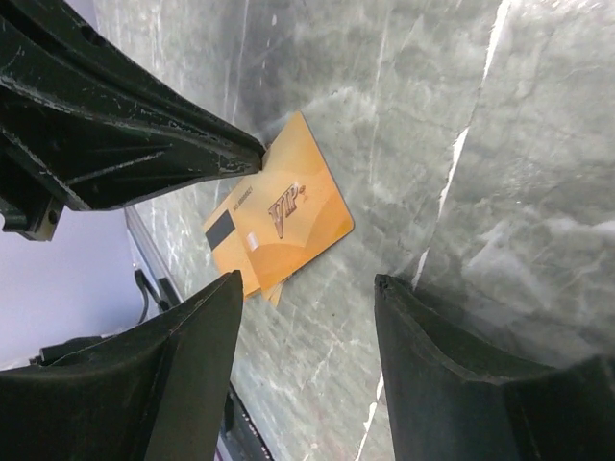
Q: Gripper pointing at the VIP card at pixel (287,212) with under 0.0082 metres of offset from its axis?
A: No
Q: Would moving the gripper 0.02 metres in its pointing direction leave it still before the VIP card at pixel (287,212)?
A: Yes
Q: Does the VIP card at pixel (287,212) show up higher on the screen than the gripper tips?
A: Yes
